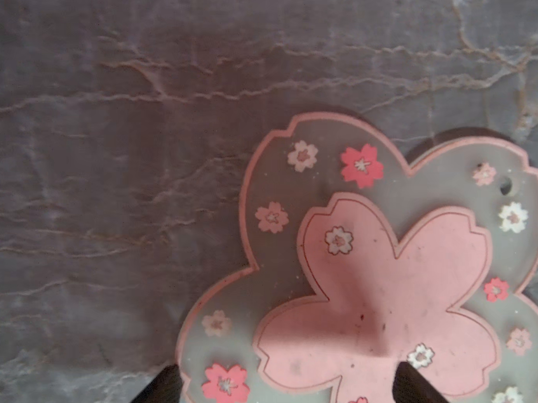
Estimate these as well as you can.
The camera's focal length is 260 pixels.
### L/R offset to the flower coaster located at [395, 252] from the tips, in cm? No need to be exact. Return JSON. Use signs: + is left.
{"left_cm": -4}

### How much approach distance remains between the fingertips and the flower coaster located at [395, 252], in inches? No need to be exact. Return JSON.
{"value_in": 1}

